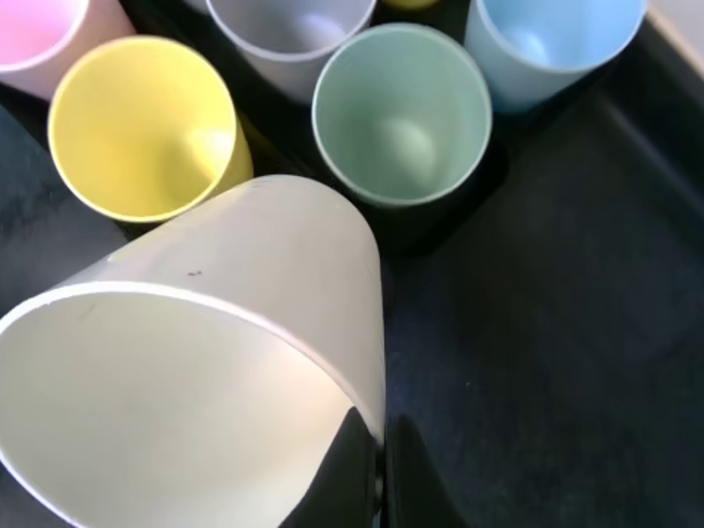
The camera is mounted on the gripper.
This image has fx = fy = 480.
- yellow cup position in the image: <138, 125>
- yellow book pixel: not found
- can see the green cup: true
